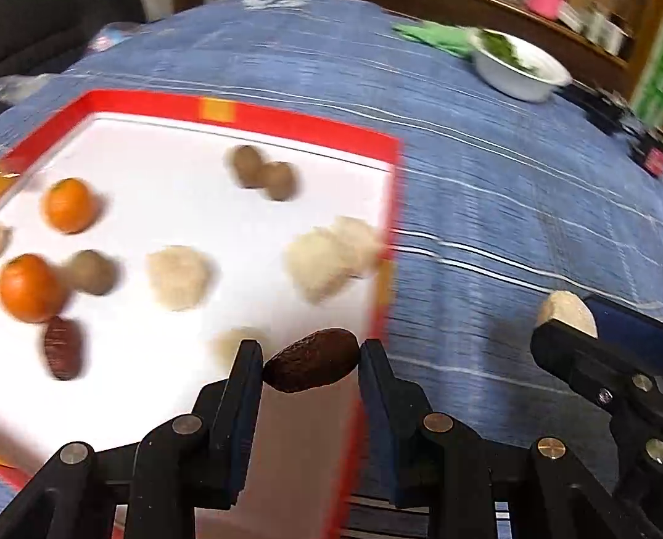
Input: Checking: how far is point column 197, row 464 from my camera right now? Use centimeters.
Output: 6.8 cm.
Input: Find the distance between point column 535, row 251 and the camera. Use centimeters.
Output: The camera is 23.4 cm from point column 535, row 251.
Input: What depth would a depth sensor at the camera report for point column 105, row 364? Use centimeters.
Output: Around 14.0 cm.
